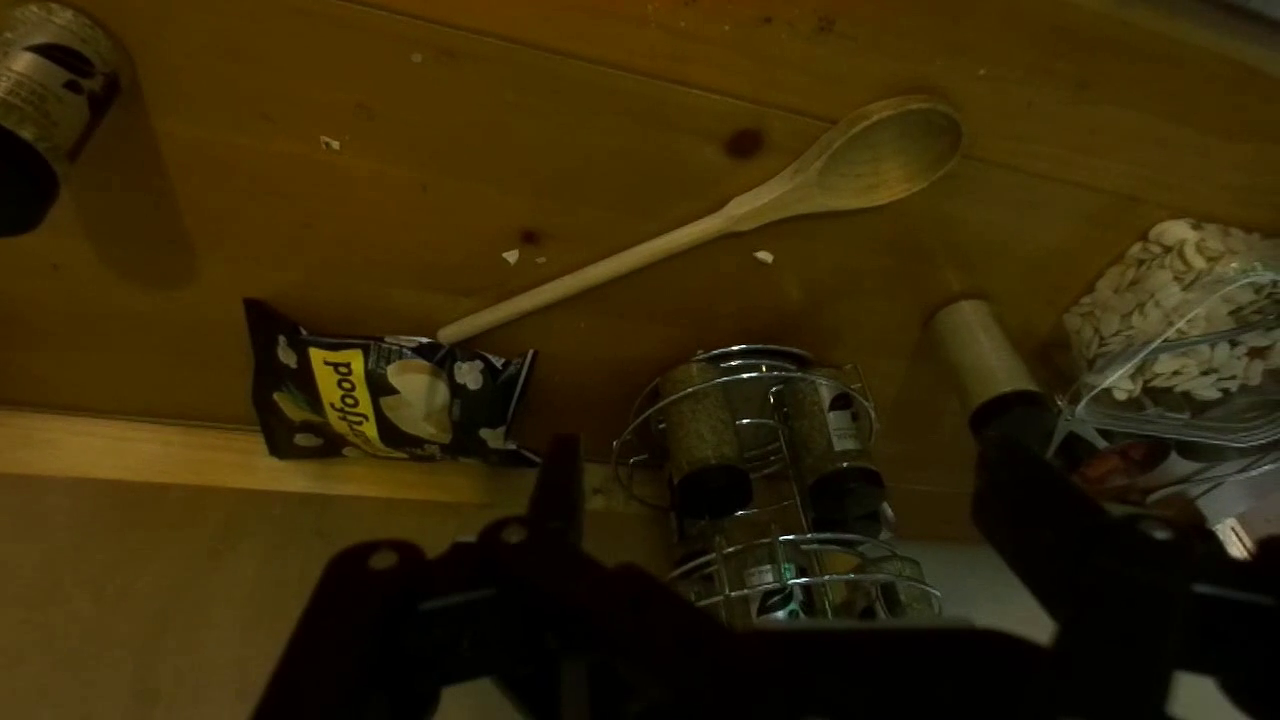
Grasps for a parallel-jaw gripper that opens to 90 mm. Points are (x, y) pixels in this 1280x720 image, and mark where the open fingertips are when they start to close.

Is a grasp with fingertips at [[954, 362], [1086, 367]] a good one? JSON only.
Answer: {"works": false, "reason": "slips"}

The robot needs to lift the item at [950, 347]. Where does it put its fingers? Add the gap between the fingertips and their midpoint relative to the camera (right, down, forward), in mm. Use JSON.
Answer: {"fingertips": [[939, 383], [1071, 382]], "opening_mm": 85, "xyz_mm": [217, 11, 440]}

